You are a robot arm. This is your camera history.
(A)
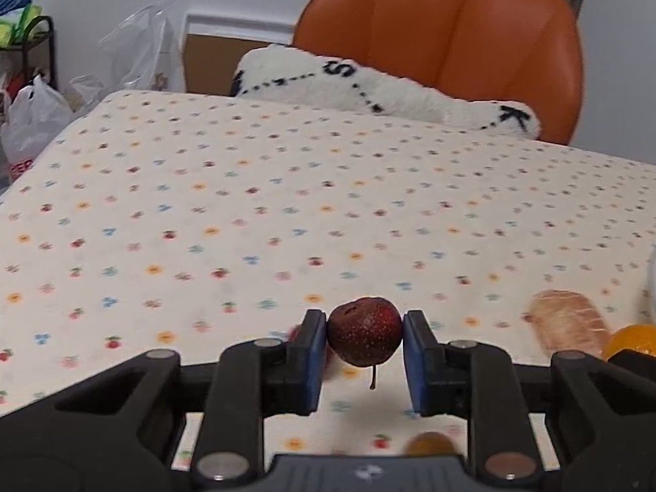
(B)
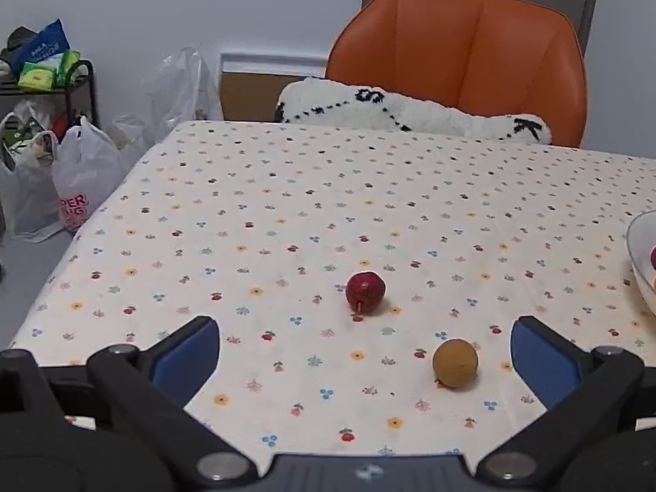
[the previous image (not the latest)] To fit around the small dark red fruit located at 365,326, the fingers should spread 2.4cm.
